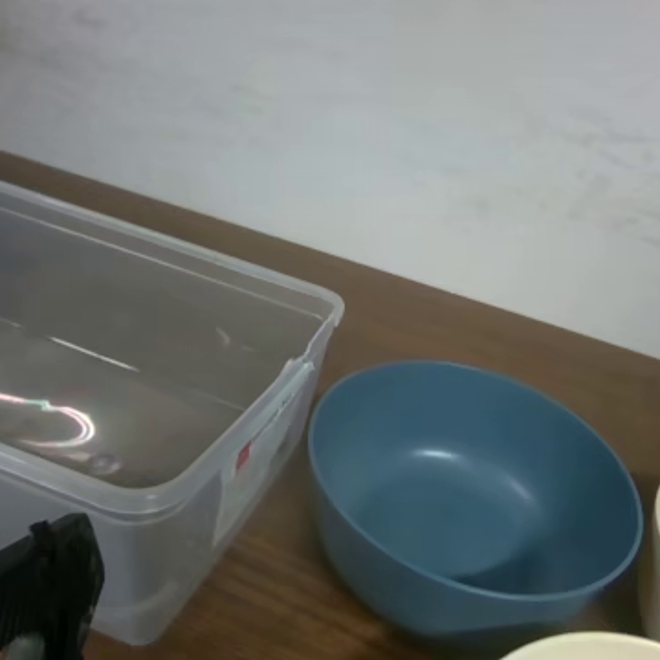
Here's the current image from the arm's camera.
[request] How far to the left or right of where the gripper is pointing is the container at pixel (59, 373)?
[reply] 21.4 cm left.
[request] sideways offset the blue bowl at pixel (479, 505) vs gripper
[reply] 5.4 cm right or so.
[request] camera to the container at pixel (59, 373) distance pls
[reply] The container at pixel (59, 373) sits about 38.3 cm away.
